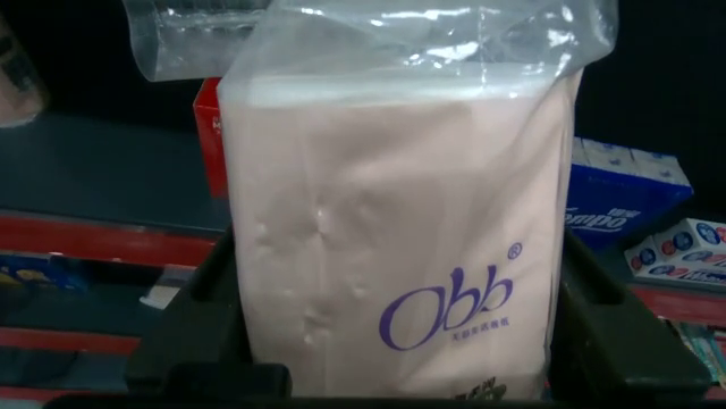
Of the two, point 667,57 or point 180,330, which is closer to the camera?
point 180,330

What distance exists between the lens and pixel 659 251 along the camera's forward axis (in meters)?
0.429

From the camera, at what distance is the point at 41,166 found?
39.9 centimetres

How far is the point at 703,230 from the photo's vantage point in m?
0.401

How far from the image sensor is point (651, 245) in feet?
1.441

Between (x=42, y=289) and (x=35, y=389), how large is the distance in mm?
426

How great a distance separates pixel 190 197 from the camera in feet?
1.345

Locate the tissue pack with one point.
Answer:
[396, 227]

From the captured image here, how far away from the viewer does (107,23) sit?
14.93 inches

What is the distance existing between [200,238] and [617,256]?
1.658 feet

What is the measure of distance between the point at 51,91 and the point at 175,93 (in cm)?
14.2

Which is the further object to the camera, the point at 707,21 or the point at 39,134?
the point at 39,134

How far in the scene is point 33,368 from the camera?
963 mm

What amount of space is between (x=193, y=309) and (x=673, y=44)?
1.523 ft

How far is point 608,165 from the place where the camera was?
13.58 inches

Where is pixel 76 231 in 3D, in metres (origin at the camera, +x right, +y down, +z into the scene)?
(-0.285, 0.027, 0.378)

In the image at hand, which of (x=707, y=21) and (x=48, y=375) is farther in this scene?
(x=48, y=375)

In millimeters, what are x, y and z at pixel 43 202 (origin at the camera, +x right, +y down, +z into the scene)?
(-315, -1, 374)
